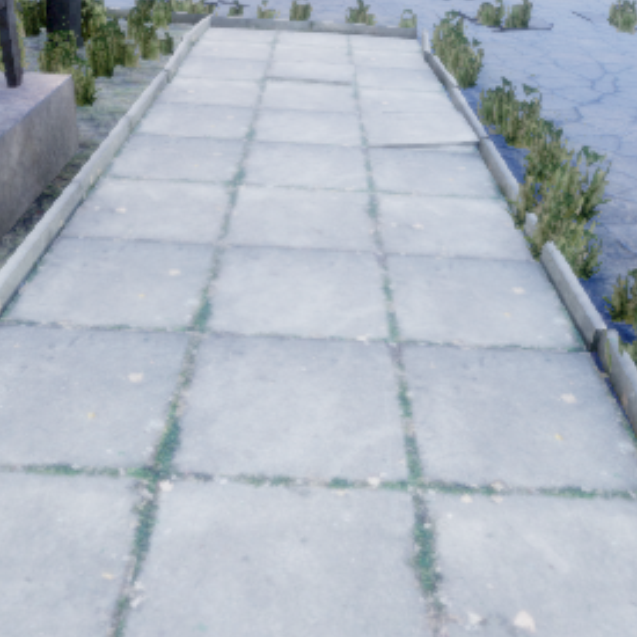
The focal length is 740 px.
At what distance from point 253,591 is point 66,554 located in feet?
2.15

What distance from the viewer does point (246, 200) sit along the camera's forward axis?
5.20 meters

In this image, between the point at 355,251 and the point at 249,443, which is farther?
the point at 355,251

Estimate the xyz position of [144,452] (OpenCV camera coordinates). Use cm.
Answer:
(-69, 53, 301)

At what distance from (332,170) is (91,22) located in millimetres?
4912

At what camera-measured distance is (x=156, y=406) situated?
326cm

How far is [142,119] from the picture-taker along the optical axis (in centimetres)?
661

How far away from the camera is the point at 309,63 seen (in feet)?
28.6

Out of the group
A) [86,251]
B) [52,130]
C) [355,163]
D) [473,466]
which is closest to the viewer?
[473,466]

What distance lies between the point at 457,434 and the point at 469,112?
4522 millimetres

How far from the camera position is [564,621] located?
2.47 metres

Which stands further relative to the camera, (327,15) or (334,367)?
(327,15)

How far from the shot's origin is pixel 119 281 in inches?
163

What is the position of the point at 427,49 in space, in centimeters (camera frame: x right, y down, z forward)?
(139, -344, 921)

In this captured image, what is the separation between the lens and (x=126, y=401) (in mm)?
3271

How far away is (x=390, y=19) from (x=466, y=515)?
10.5 meters

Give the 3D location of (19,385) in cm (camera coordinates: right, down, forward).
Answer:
(-132, 29, 332)

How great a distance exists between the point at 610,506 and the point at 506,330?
124cm

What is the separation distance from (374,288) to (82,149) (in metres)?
2.99

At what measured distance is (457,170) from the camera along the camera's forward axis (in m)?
5.97

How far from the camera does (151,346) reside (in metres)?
3.63

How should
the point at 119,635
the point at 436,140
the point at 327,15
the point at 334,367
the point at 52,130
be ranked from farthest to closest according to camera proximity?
the point at 327,15, the point at 436,140, the point at 52,130, the point at 334,367, the point at 119,635

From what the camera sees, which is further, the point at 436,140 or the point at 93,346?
the point at 436,140
